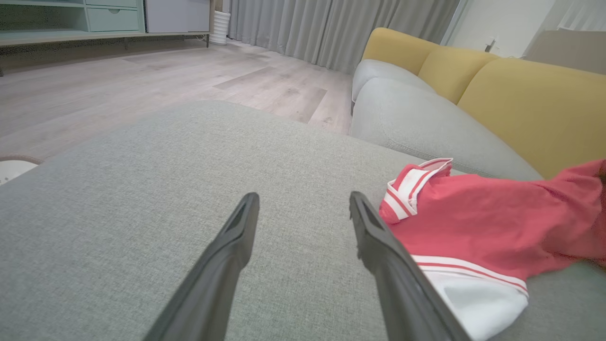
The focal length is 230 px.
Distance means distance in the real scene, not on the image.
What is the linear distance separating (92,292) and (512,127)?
4.338 feet

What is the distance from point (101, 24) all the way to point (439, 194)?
84.77 inches

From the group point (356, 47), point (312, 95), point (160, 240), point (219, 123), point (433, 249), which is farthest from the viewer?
point (356, 47)

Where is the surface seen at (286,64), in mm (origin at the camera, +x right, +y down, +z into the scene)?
(-221, -1475, 2904)

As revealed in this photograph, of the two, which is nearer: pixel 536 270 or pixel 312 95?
pixel 536 270

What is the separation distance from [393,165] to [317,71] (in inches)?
118.79

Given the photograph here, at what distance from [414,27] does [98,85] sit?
3.532 m

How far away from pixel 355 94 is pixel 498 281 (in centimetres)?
173.7

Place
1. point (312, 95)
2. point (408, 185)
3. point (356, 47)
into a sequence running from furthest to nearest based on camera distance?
point (356, 47), point (312, 95), point (408, 185)

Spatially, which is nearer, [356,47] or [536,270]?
[536,270]

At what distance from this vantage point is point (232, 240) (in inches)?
3.09

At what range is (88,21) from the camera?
1.341m

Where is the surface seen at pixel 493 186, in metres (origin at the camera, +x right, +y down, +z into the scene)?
(0.208, 0.006, 0.248)

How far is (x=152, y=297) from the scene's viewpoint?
159 millimetres

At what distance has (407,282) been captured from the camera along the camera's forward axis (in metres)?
0.063

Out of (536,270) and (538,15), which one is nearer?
(536,270)

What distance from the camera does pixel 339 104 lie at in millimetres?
2015

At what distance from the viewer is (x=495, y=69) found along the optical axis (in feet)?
3.901

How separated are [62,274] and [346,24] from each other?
3833 mm

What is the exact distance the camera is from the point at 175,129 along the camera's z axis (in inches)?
13.34

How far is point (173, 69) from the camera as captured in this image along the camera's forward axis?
5.548 feet

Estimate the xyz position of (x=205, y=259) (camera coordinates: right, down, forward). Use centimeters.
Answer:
(-3.0, 2.4, 7.0)

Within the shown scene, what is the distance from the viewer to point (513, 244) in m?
0.234
